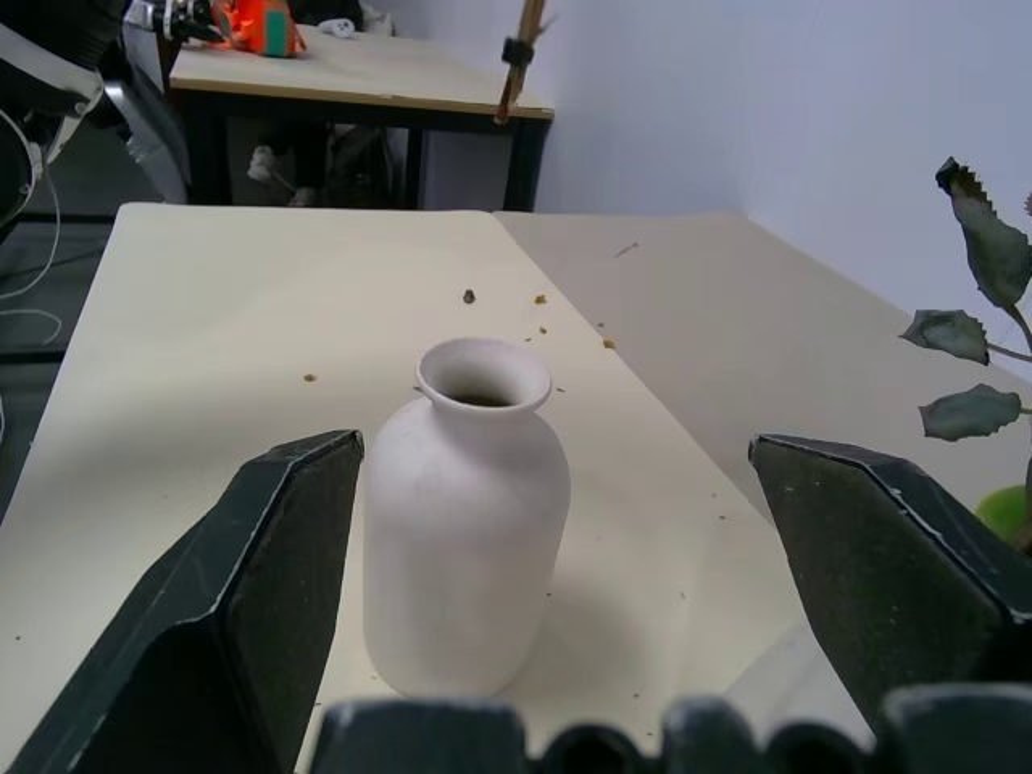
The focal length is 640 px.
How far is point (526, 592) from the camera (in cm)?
23.5
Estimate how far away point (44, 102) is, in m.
0.274
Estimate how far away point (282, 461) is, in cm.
7.8
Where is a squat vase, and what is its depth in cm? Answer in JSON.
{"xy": [465, 534], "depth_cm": 21.0}
